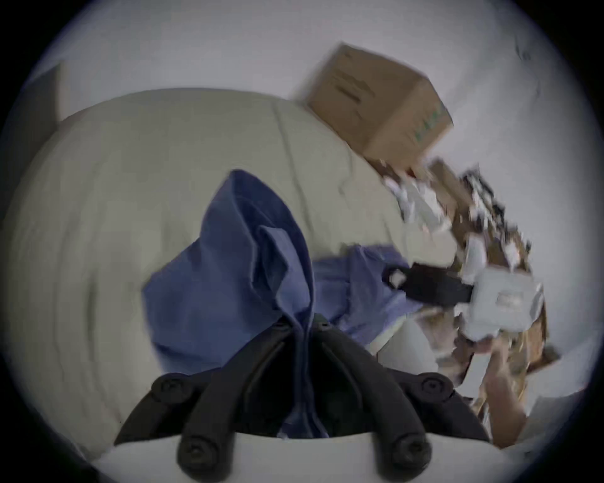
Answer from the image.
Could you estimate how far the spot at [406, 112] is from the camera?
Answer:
Somewhere near 20.8 in.
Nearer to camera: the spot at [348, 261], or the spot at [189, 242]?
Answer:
That would be the spot at [189, 242].
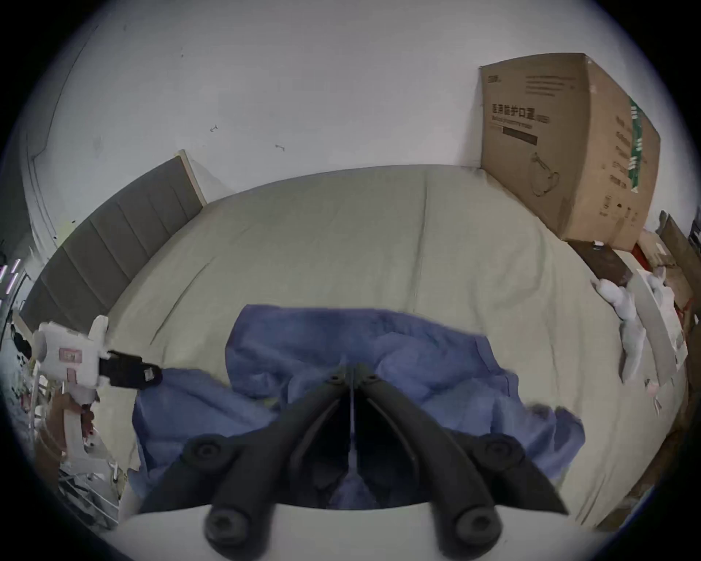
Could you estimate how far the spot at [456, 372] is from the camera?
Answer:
Somewhere near 7.7 in.
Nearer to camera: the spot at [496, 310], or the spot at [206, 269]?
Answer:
That would be the spot at [496, 310].
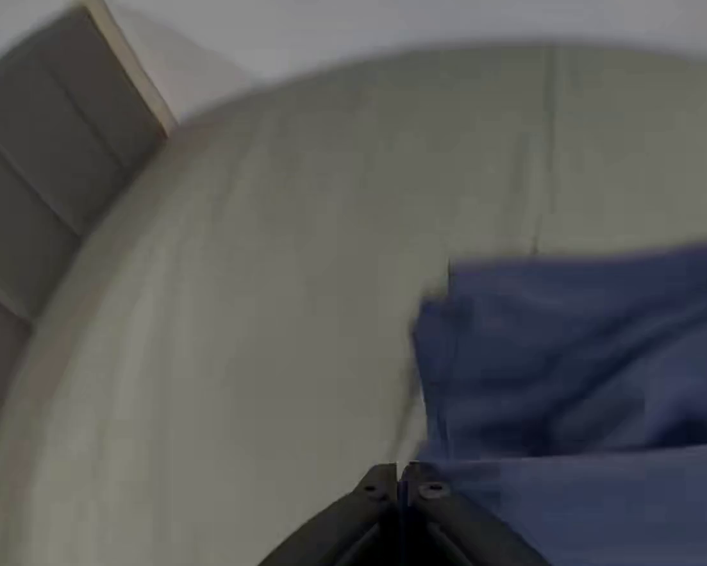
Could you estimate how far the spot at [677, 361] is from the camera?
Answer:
Somewhere near 4.5 in.
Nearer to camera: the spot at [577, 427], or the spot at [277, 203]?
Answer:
That would be the spot at [577, 427].
